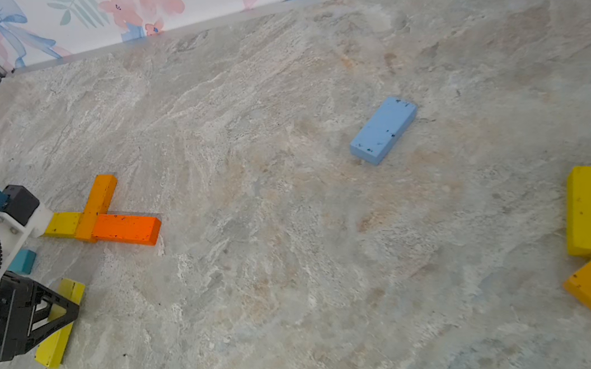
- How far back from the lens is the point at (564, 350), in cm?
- Approx. 30 centimetres.
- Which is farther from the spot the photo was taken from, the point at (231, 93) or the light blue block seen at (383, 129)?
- The point at (231, 93).
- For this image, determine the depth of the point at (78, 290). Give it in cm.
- Approx. 39 centimetres.
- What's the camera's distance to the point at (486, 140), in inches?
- Approx. 15 inches.
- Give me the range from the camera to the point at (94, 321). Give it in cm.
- Approx. 38 centimetres.
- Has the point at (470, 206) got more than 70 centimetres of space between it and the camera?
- No.
